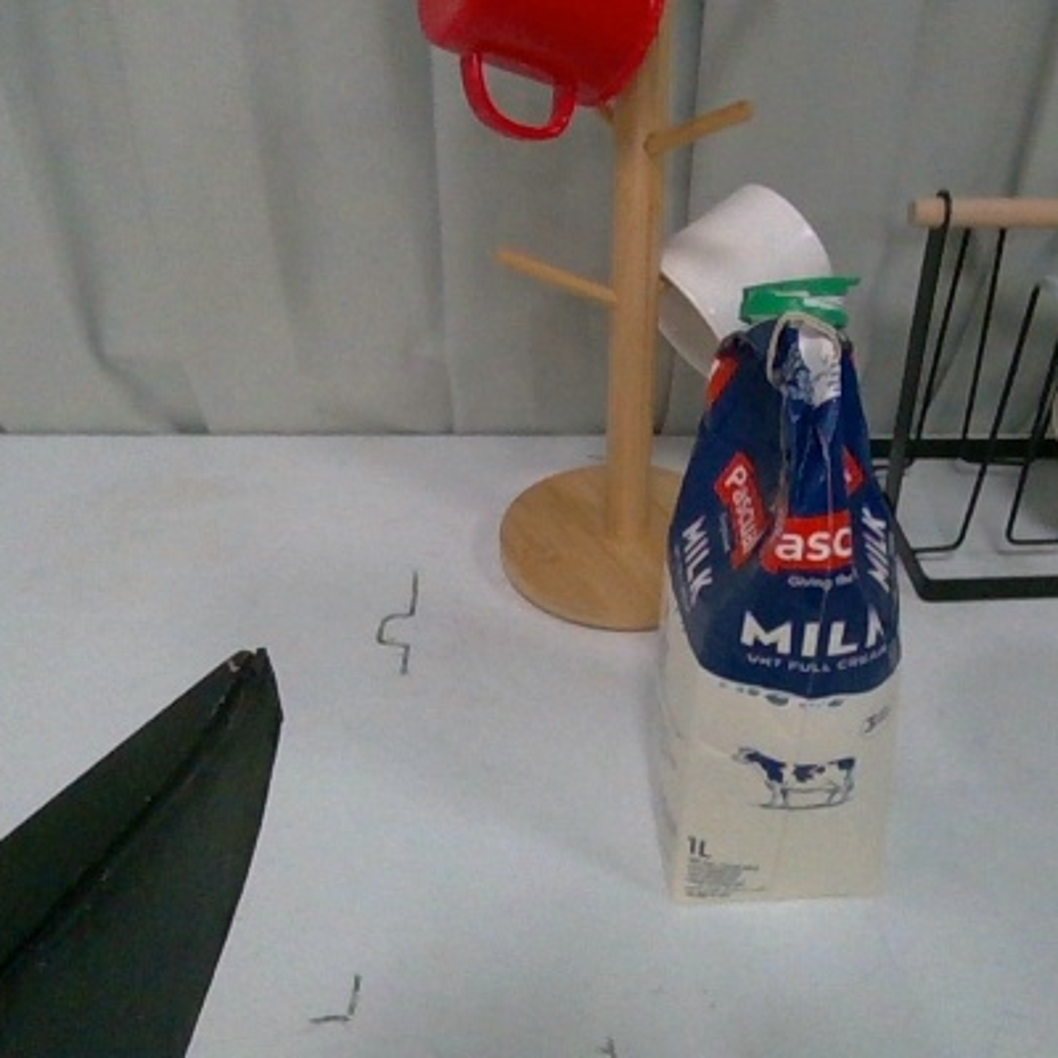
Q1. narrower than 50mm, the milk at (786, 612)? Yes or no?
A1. No.

